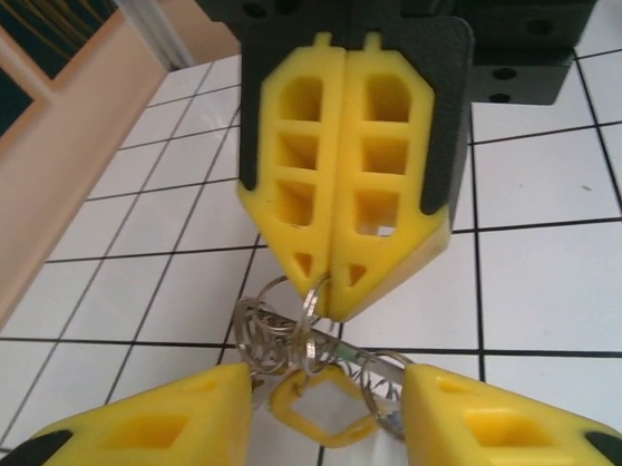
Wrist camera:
1. Range to the surface at column 378, row 34?
1: 0.020 m 2: 0.033 m 3: 0.056 m 4: 0.093 m
4: 0.093 m
2. Tell me the distance between the surface at column 233, row 105 and the surface at column 151, row 379.
1: 0.624 m 2: 0.383 m 3: 1.017 m 4: 1.658 m
2: 0.383 m
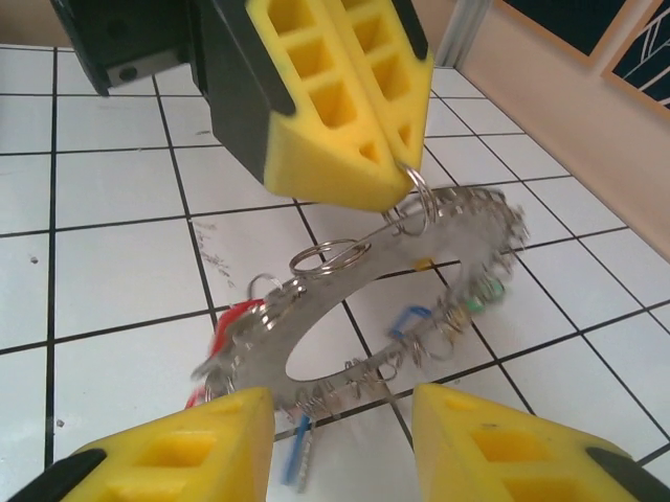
3. Range to the surface at column 462, row 50?
1: 0.749 m 2: 0.423 m 3: 0.239 m
1: 0.749 m
4. Tell me the distance between the surface at column 626, row 328 and the surface at column 374, row 69.
1: 0.709 m 2: 0.223 m 3: 0.397 m 4: 0.125 m
3: 0.397 m
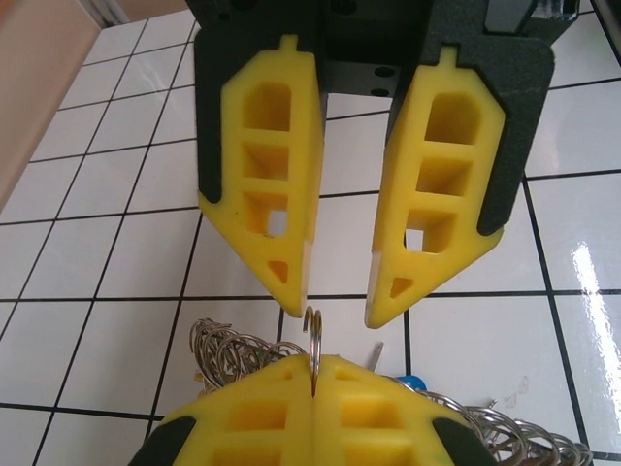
5. Range to the surface at column 598, row 277?
1: 0.125 m 2: 0.266 m 3: 0.027 m 4: 0.058 m
2: 0.266 m
6. Tell me the distance between the surface at column 598, row 277 and the surface at column 174, row 54.
1: 1.038 m 2: 0.577 m 3: 0.321 m 4: 1.865 m
2: 0.577 m
